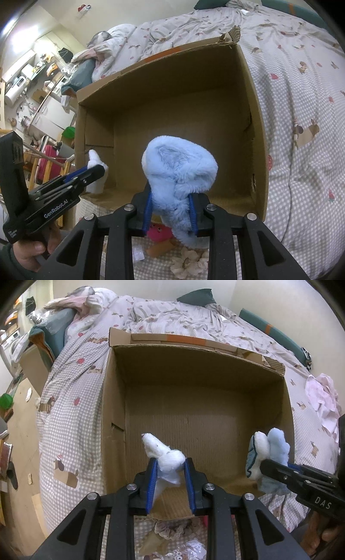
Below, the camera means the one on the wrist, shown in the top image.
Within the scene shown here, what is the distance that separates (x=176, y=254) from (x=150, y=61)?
0.279 m

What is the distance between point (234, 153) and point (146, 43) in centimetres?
85.4

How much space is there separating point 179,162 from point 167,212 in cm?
4.2

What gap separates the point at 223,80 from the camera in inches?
6.72

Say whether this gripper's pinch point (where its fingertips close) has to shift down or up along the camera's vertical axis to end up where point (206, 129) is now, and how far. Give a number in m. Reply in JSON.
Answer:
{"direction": "up", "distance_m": 0.068}

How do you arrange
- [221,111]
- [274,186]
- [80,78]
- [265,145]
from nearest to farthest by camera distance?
[265,145] → [274,186] → [221,111] → [80,78]

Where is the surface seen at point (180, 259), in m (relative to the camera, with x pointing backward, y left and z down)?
(-0.155, -0.014, 0.174)

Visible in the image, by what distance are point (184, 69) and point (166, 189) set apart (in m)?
0.148

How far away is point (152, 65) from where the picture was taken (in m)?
0.140

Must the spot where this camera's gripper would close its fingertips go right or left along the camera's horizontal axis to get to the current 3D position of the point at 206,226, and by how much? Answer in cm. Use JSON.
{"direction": "right", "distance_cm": 1.8}

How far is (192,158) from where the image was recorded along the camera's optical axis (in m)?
0.105

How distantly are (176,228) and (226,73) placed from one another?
0.196m

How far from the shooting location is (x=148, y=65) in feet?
0.457

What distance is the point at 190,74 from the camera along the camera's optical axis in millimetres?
162

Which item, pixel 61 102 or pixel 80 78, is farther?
pixel 61 102

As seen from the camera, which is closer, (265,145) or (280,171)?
(265,145)

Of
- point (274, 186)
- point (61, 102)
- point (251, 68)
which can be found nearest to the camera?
point (274, 186)

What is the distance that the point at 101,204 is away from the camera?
169mm

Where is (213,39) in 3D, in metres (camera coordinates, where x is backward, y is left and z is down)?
(-0.216, -0.095, -0.253)

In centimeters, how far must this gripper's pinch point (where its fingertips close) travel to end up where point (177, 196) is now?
3.1

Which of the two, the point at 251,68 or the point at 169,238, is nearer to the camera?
the point at 169,238

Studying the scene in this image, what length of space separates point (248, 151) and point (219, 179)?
0.200ft

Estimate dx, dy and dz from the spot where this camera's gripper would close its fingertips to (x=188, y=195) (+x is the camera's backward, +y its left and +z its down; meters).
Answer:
(0.030, -0.012, -0.001)

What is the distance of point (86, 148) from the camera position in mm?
225

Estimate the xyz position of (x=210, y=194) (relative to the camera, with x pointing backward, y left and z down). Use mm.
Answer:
(-191, -60, 70)

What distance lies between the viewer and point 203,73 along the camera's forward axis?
0.527ft

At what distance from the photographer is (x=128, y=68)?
0.314 meters
